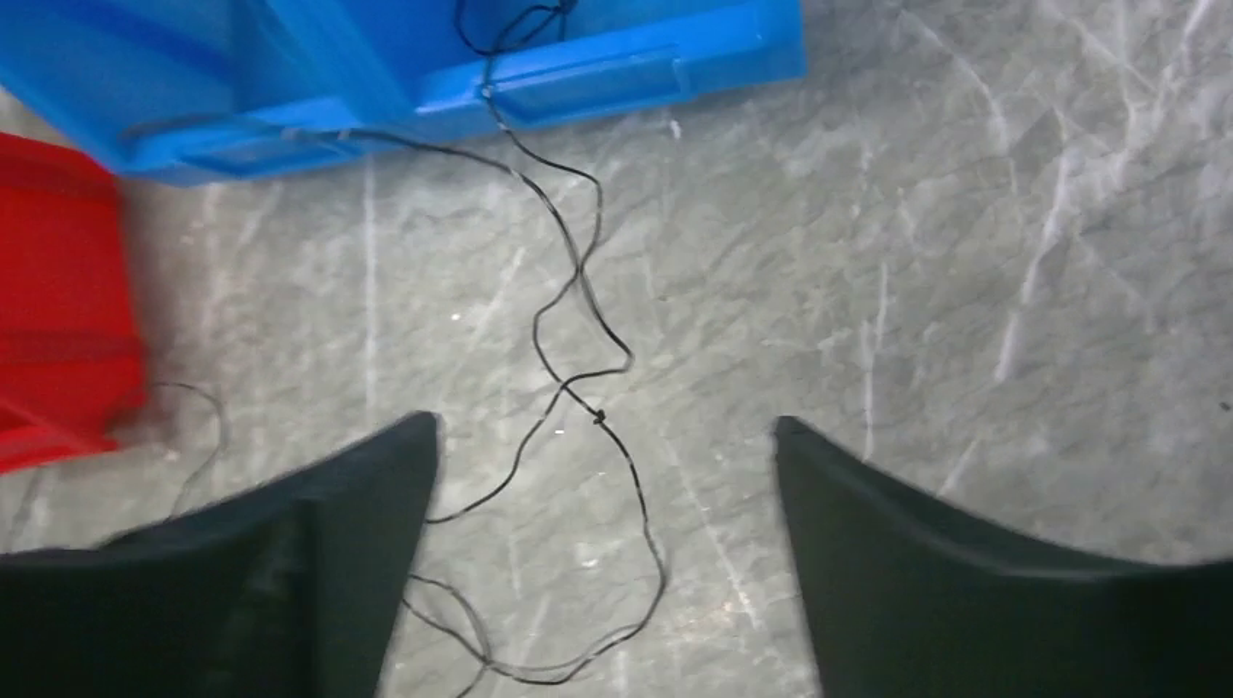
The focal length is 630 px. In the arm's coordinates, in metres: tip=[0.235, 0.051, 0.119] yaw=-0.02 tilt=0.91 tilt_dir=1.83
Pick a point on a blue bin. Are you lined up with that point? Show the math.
Blue bin: pixel (582, 66)
Spot straight below the gripper: (709, 389)
Gap right in the image ≈ -0.032 m
Gap up in the image ≈ 0.113 m
Image right, in the arm's axes = (cos(yaw), sin(yaw)) = (cos(-0.02), sin(-0.02)) = (1.000, -0.020)
Image up, in the arm's axes = (-sin(yaw), cos(yaw)) = (0.020, 1.000)
Move = gap right × image right + gap up × image up = -0.032 × (1.000, -0.020) + 0.113 × (0.020, 1.000) = (-0.030, 0.114) m
New position = tip + move = (0.235, 0.051) + (-0.030, 0.114) = (0.205, 0.165) m
Length of the move = √((-0.030)² + 0.114²) = 0.118 m
Lined up (within 0.02 m)? 0.118 ≥ 0.02, so no
